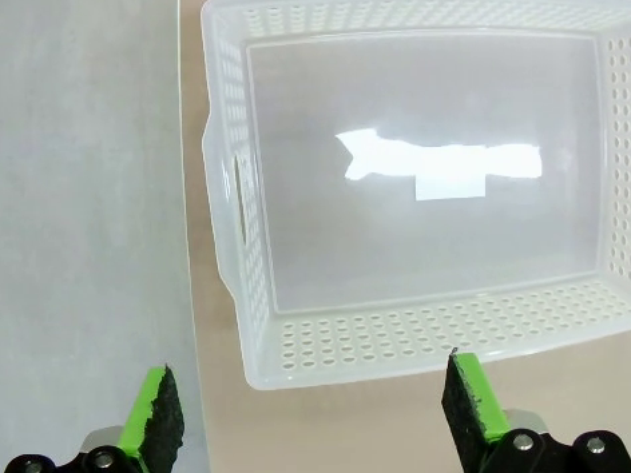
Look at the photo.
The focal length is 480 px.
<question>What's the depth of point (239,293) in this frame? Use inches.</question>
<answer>10.2</answer>
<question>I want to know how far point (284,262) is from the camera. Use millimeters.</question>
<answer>328</answer>
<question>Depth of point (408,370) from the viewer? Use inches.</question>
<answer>10.7</answer>
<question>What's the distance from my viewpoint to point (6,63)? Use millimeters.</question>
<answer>1043</answer>
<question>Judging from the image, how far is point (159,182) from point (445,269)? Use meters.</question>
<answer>0.955</answer>
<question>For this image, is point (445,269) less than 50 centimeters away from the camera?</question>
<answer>yes</answer>
